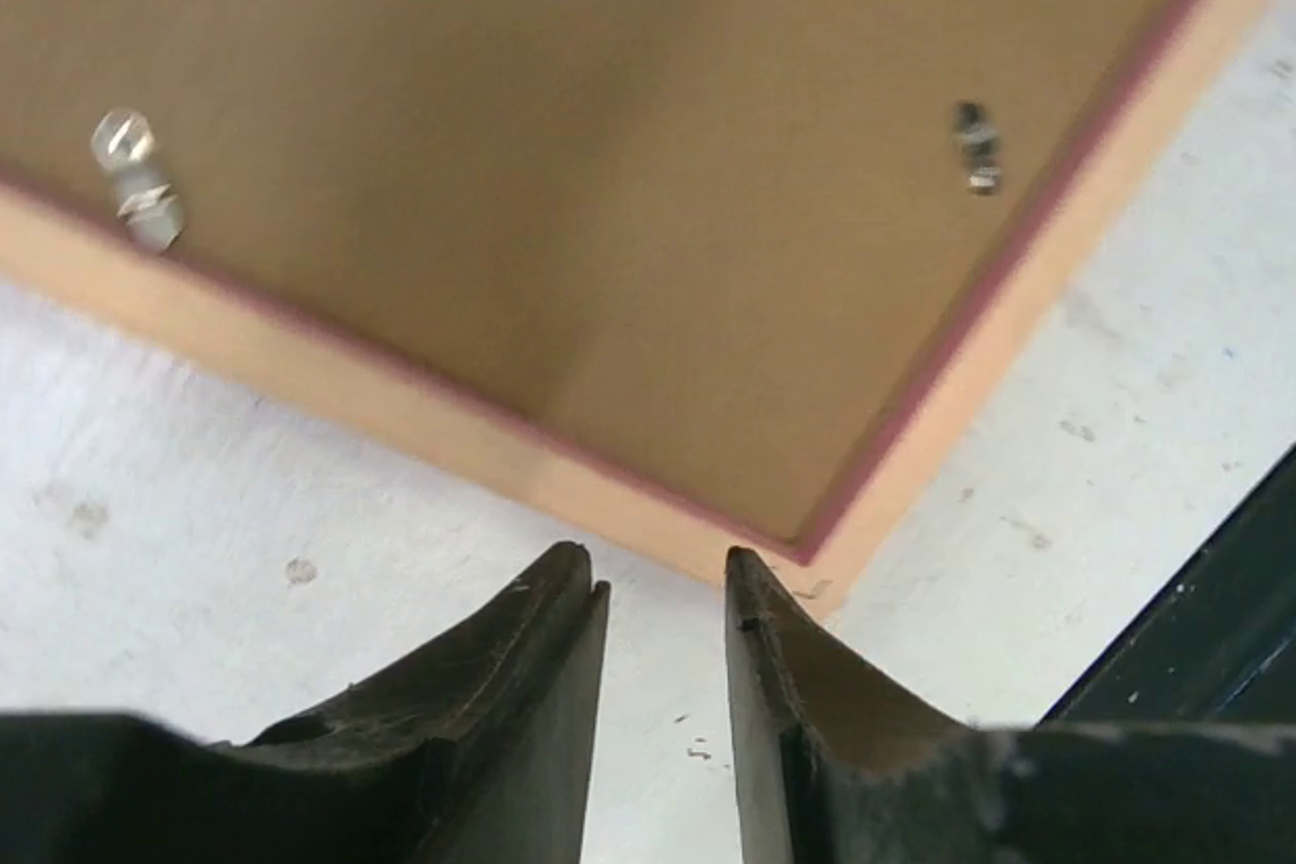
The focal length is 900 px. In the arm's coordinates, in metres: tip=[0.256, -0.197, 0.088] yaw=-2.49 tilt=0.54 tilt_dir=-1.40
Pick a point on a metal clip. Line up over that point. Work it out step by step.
Metal clip: pixel (122, 141)
Where the gripper would land: (589, 419)
Error right in the picture ≈ -0.085 m
Error up in the picture ≈ 0.063 m
Picture right, in the arm's axes = (cos(yaw), sin(yaw)) = (cos(-2.49), sin(-2.49)) = (-0.795, -0.606)
Picture up, in the arm's axes = (-sin(yaw), cos(yaw)) = (0.606, -0.795)
Move = error right × picture right + error up × picture up = -0.085 × (-0.795, -0.606) + 0.063 × (0.606, -0.795) = (0.106, 0.001) m
Goal = tip + move = (0.256, -0.197) + (0.106, 0.001) = (0.362, -0.196) m
Length of the move = √(0.106² + 0.001²) = 0.106 m
Lined up to begin with (within 0.02 m)? 0.106 ≥ 0.02, so no
